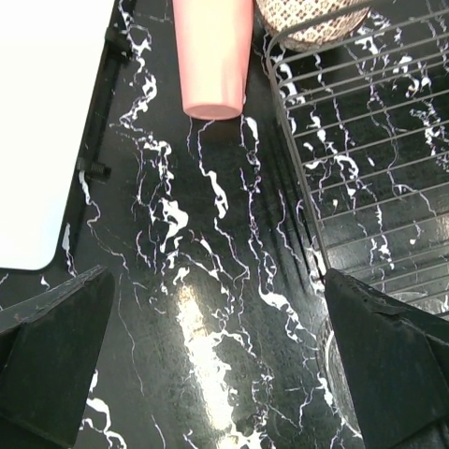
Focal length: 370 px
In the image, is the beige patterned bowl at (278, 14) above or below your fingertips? above
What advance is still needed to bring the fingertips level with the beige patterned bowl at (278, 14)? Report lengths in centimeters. approx. 29.5 cm
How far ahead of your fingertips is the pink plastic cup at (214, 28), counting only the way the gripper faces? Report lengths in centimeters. approx. 27.9 cm
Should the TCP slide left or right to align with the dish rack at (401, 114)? right
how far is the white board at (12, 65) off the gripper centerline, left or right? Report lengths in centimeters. left 19.2 cm
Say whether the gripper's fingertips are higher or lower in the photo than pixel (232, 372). higher
